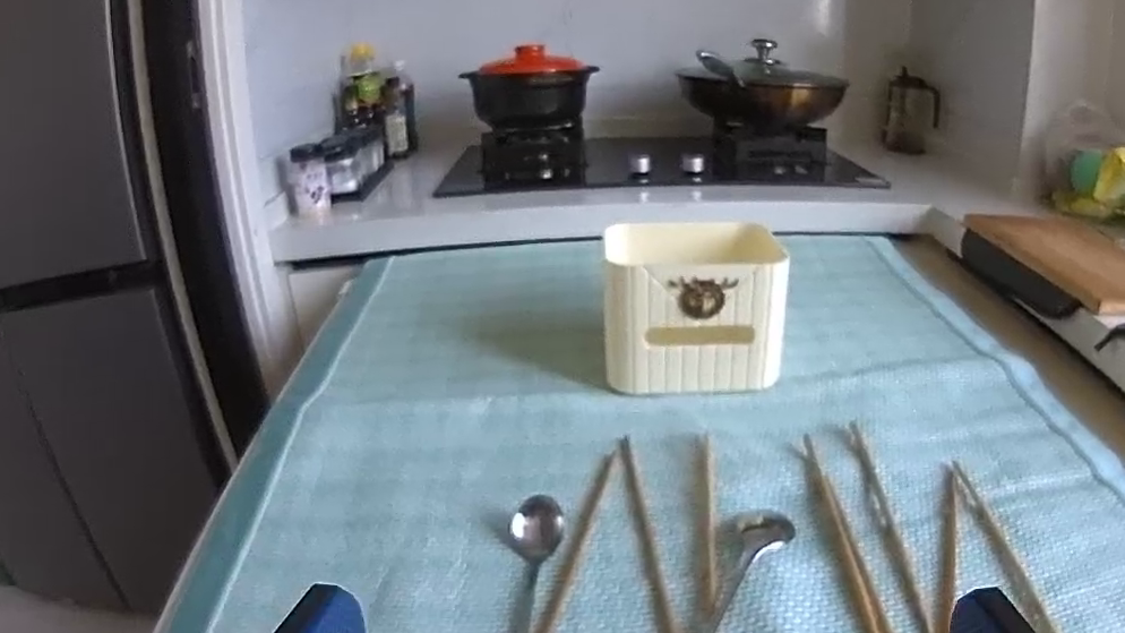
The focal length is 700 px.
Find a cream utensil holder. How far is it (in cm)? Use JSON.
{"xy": [693, 294], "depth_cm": 59.5}
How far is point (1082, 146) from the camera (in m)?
0.99
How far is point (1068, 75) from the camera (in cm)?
101.7
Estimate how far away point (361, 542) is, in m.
0.47
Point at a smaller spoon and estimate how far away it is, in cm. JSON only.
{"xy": [535, 530], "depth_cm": 46.5}
